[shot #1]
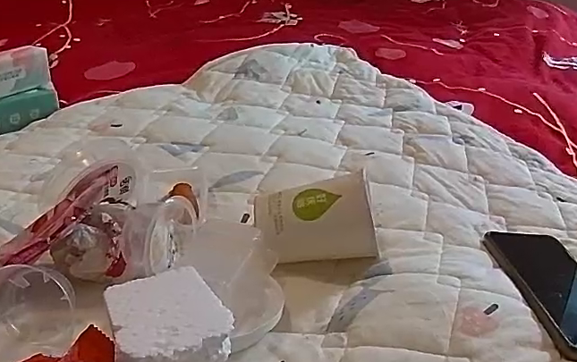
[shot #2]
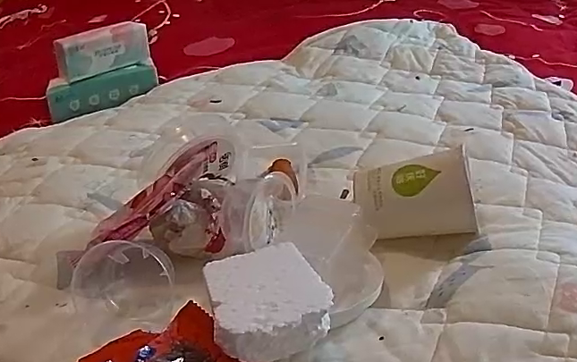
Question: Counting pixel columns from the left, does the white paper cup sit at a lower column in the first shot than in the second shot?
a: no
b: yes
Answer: b

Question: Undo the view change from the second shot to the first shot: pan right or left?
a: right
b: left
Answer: b

